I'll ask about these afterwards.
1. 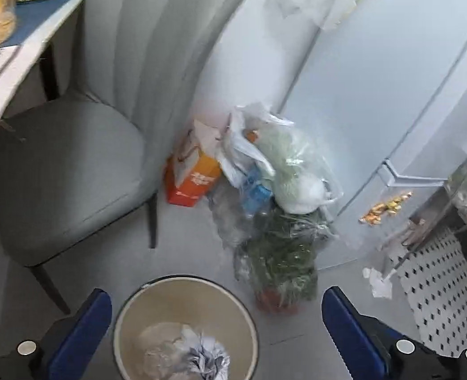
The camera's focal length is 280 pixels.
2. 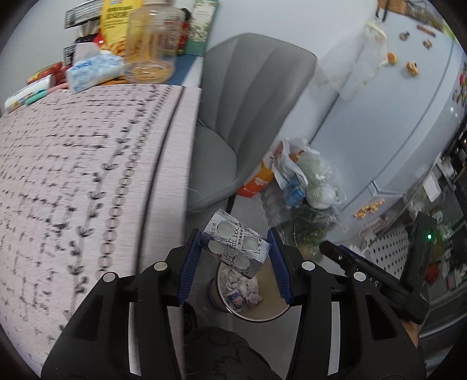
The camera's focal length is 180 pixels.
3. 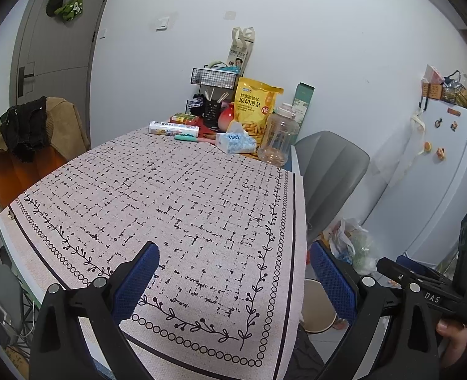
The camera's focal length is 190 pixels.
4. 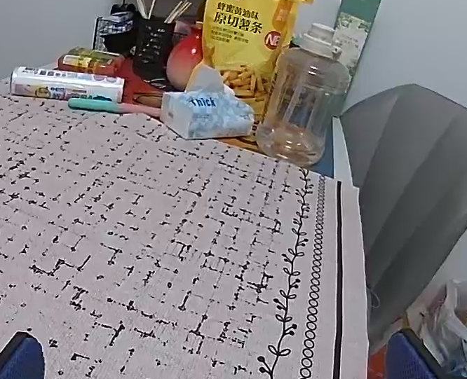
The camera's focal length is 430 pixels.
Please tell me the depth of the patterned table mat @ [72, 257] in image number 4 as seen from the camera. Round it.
38 cm
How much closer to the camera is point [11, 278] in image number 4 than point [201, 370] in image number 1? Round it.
19 cm
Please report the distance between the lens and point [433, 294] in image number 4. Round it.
127 cm
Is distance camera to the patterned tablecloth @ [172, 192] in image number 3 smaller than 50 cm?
yes
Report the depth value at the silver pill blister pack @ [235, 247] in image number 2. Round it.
10 cm
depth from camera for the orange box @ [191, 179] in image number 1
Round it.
96 cm
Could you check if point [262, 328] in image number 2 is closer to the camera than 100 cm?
yes
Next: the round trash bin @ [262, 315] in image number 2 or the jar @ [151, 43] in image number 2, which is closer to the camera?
the jar
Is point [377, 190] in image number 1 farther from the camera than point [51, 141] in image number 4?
yes
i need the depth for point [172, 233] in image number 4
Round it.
46 cm
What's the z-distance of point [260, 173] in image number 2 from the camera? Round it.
96 cm
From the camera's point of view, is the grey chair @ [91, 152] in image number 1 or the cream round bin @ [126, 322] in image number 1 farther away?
the grey chair
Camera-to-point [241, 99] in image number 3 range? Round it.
76 cm
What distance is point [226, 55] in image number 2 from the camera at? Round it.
57 cm
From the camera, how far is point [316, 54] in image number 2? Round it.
62 cm
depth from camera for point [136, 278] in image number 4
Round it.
38 cm
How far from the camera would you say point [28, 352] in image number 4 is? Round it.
10 cm
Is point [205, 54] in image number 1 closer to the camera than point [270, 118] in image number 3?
yes
